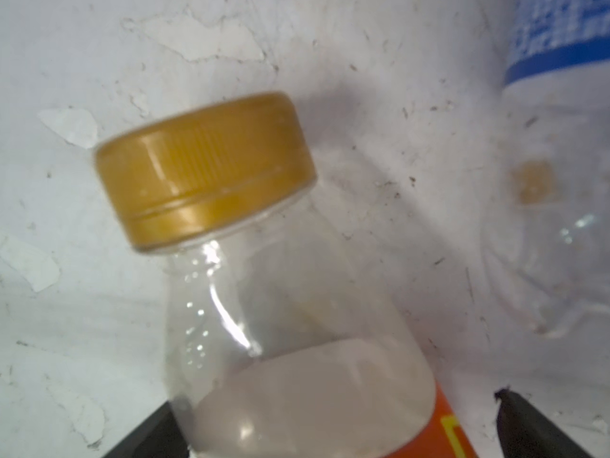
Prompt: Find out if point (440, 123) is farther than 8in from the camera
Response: Nope.

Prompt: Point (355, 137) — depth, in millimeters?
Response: 96mm.

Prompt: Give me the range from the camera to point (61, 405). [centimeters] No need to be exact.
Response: 13cm.

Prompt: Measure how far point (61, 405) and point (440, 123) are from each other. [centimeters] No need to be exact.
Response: 16cm.

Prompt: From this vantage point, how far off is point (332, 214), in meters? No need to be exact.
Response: 0.10m.

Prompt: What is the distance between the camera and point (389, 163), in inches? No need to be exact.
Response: 4in.

